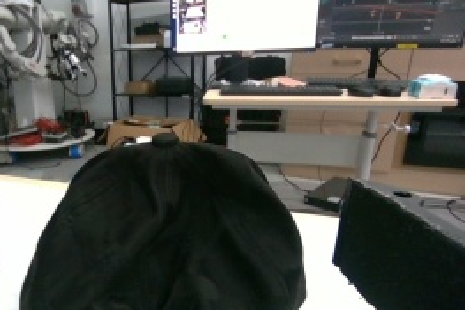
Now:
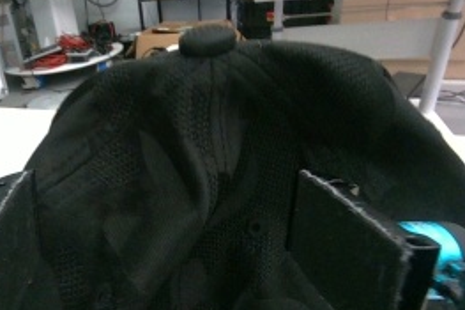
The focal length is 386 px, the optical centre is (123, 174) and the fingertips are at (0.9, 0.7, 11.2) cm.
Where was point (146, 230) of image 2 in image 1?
[129, 227]
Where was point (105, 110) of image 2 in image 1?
[111, 168]
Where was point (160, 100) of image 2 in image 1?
[141, 164]
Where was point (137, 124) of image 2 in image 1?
[128, 176]
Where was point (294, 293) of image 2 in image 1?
[206, 274]
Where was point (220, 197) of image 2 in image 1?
[168, 219]
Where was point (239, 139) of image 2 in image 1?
[179, 189]
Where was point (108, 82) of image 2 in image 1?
[112, 155]
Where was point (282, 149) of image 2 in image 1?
[201, 197]
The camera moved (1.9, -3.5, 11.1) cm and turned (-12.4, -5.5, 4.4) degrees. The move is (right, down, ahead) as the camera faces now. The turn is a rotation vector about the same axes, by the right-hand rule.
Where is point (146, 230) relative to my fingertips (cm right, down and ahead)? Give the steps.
In image 1: (129, 227)
Lens distortion: small
With the camera's turn undone = (129, 227) rotated by (12.4, 5.5, -4.4) degrees = (167, 141)
Parallax in y = 141 - 230 = -89 px
Pixels from centre = 141 - 174 = -33 px
Depth = (focal length * move down - pixels from centre * move ahead) / parallax = (386 * (-3.5) - (-33) * 11.1) / (-89) = (-1351 - (-366.3)) / (-89) = -984.7 / (-89) = 11.1 cm
Right of the camera = (x - centre x) * depth / focal length = (146 - 123) * 11.1 / 386 = 0.7 cm
Down from the camera = (y - centre y) * depth / focal length = (230 - 174) * 11.1 / 386 = 1.6 cm
From the fingertips = (right, down, depth) - fingertips = (0.7, 1.6, 11.1) - (0.9, 0.7, 11.2) = (-0.2, 0.9, -0.1) cm
If I closed now, would that point be between the fingertips? yes
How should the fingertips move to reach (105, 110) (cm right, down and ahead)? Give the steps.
In image 1: (111, 168)
Lens distortion: small
With the camera's turn undone = (111, 168) rotated by (12.4, 5.5, -4.4) degrees = (145, 82)
Parallax in x = 145 - 105 = 40 px
Pixels from centre = 145 - 123 = 22 px
Depth = (focal length * move right - pixels from centre * move ahead) / parallax = (386 * 1.9 - 22 * 11.1) / 40 = (733.4 - 244.2) / 40 = 489.2 / 40 = 12.2 cm
Right of the camera = (x - centre x) * depth / focal length = (105 - 123) * 12.2 / 386 = -0.6 cm
Down from the camera = (y - centre y) * depth / focal length = (110 - 174) * 12.2 / 386 = -2.0 cm
From the fingertips = (right, down, depth) - fingertips = (-0.6, -2.0, 12.2) - (0.9, 0.7, 11.2) = (-1.5, -2.7, 1.0) cm
If I closed now, would that point be between the fingertips? no
